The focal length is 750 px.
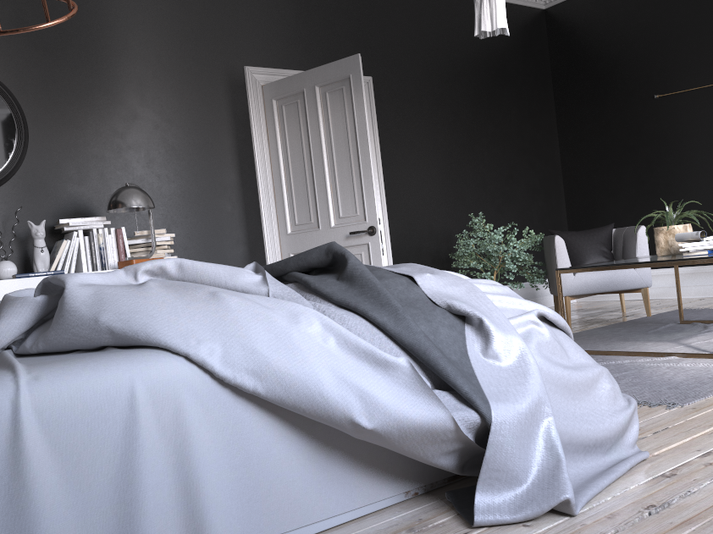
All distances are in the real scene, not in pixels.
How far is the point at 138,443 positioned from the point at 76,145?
14.1ft

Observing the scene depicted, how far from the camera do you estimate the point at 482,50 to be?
8.29m

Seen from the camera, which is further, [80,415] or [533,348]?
[533,348]

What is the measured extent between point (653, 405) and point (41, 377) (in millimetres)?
2458

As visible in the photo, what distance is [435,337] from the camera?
2.20 metres

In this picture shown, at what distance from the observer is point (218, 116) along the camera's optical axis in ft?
20.6

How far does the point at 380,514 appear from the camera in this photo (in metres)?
2.18

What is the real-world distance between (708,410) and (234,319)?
79.6 inches

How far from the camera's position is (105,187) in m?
5.68

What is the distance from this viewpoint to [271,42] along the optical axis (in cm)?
665

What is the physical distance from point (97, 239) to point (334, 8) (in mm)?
3298

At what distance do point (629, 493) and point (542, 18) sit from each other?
25.8 ft

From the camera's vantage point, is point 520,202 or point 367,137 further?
point 520,202

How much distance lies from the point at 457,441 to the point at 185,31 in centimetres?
503

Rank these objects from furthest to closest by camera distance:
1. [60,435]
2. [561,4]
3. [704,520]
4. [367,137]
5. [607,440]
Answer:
[561,4]
[367,137]
[607,440]
[704,520]
[60,435]

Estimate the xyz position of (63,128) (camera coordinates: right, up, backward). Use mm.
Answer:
(-2135, 1013, -5528)

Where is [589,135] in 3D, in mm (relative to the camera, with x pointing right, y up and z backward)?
(2690, 1512, -8637)

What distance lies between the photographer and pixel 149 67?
5.95 meters

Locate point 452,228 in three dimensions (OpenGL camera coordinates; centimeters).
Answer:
(100, 40, -783)

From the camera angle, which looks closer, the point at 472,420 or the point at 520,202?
the point at 472,420

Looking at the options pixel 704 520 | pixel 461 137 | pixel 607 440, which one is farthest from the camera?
pixel 461 137

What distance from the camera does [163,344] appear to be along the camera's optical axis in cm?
188

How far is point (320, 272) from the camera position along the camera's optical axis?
101 inches
